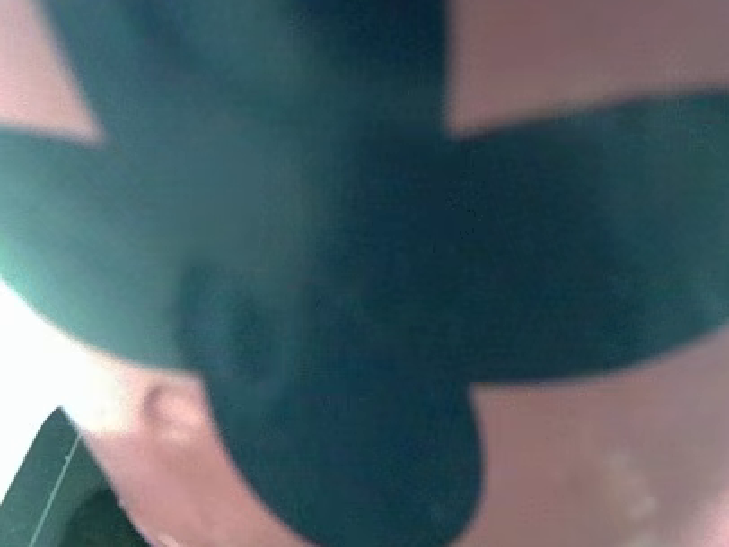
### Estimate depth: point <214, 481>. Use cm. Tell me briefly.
From the lens, point <214, 481> is about 8 cm away.

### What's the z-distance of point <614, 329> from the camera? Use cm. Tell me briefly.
From the viewpoint of this photo, point <614, 329> is 6 cm away.

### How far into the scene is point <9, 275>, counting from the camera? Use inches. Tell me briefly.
From the viewpoint of this photo, point <9, 275> is 3 in away.

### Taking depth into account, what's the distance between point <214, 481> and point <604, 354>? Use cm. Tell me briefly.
Measured in 3D, the distance from point <214, 481> to point <604, 354> is 5 cm.

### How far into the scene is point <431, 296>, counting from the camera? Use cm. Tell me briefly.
Relative to the camera, point <431, 296> sits at a depth of 6 cm.

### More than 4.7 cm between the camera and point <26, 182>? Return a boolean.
true

